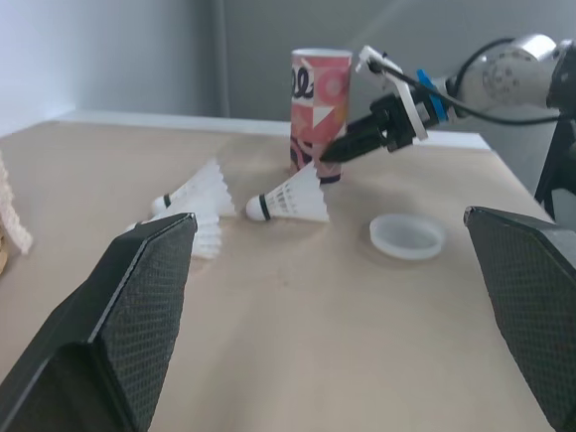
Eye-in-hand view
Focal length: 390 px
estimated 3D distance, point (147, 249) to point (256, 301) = 0.220 m
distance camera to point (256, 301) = 0.285 m
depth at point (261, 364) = 0.233 m
